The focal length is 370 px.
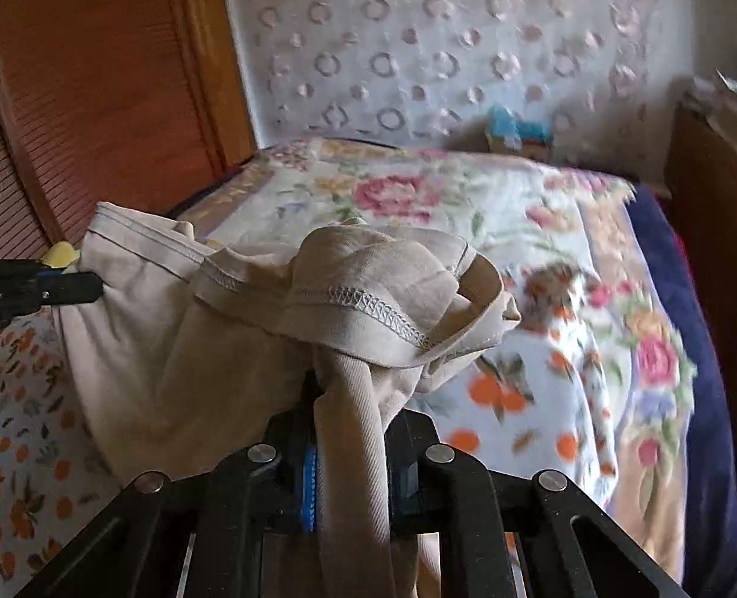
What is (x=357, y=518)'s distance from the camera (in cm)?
7.3

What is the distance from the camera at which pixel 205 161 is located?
4.091 ft

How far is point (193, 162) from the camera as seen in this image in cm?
119.7

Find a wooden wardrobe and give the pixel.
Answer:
(52, 61)

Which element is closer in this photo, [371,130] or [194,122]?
[194,122]

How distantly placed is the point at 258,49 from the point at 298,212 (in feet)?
4.479

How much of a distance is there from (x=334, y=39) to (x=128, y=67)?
113.6 centimetres

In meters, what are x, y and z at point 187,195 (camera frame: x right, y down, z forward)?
(-0.634, -0.367, 1.206)

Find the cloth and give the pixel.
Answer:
(231, 360)

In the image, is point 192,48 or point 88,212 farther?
point 192,48

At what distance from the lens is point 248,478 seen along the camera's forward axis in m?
0.071

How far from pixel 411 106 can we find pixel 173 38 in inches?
46.59

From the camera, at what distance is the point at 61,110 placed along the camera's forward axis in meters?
0.672

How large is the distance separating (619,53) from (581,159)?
1.957ft

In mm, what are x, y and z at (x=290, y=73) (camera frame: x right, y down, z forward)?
(-410, -1232, 1795)

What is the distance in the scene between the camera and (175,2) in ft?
2.850

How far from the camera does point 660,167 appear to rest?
1.398 m

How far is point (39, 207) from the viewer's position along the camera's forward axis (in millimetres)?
680

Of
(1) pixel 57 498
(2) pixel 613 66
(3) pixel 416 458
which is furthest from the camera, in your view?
(2) pixel 613 66
